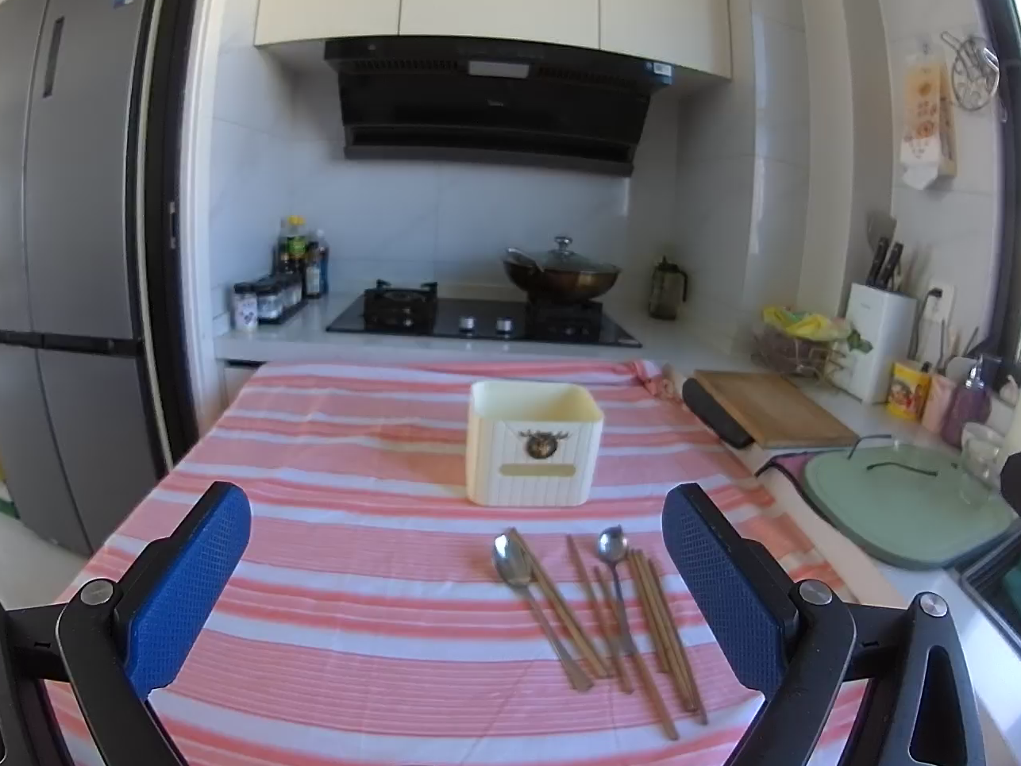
I'm about to grab the cream utensil holder @ <531, 432>. How wide is it? I need it in m. Number only.
Answer:
0.160
i need the depth for the large spoon @ <509, 561>
I need it in m. Number only.
Answer:
0.467
how far the cream utensil holder @ <531, 432> from the striped cloth @ <364, 636>
I need it in m. Number only.
Answer:
0.295
Tell me how far into the scene the striped cloth sits, measured from the camera. I need it in m. Number only.
Answer:
0.379
